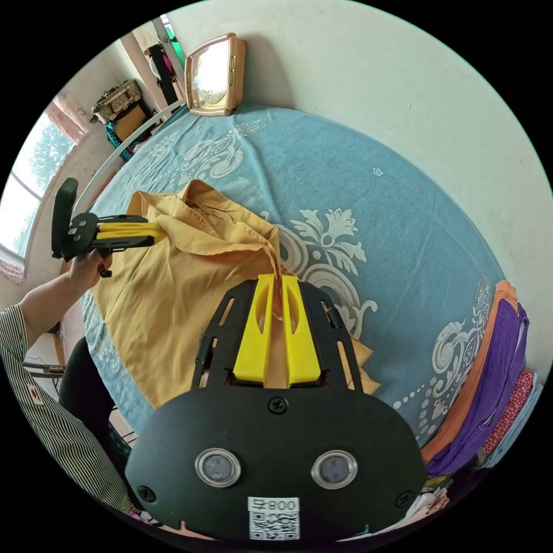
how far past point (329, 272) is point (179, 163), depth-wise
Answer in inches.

4.1

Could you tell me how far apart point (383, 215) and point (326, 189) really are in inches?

4.0

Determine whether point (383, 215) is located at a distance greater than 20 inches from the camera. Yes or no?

no

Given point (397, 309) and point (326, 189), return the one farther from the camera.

point (326, 189)

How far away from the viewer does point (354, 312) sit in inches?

7.6

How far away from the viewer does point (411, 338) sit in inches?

6.8

